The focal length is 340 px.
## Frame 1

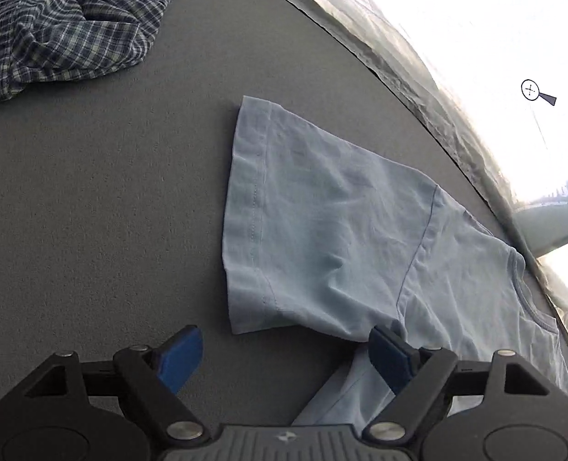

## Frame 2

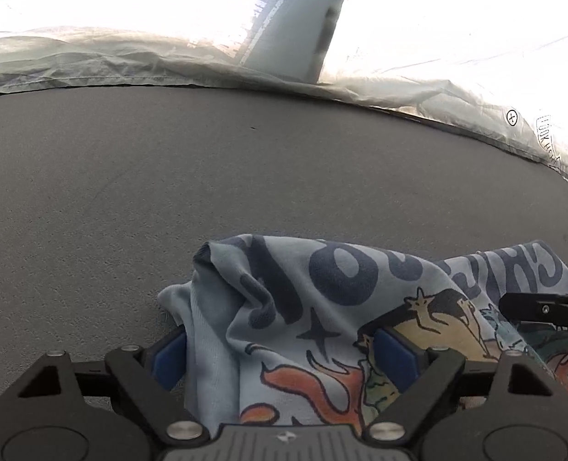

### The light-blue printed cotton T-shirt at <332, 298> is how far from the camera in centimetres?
14.1 cm.

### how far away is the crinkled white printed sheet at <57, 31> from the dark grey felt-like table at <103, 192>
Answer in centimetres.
25.6 cm.

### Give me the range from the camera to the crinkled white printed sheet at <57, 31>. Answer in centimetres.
27.7 cm.

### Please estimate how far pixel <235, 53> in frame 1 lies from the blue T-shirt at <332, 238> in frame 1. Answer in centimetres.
19.1 cm.

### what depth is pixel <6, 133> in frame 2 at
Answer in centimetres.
22.7 cm.

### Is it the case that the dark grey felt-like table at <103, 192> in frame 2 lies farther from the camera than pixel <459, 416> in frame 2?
Yes.

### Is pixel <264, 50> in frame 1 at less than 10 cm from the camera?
No.

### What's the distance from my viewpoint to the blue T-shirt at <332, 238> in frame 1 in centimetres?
22.9 cm.

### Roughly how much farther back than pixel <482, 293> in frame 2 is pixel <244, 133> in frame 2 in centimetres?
9.5 cm.

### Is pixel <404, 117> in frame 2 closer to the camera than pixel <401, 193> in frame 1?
No.

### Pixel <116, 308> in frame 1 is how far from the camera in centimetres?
14.5 cm.

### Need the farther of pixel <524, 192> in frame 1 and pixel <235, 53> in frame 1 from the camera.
Pixel <524, 192> in frame 1.

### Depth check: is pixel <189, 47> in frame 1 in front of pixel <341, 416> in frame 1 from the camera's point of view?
No.

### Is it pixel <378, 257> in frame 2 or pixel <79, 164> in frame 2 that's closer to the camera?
Pixel <378, 257> in frame 2.

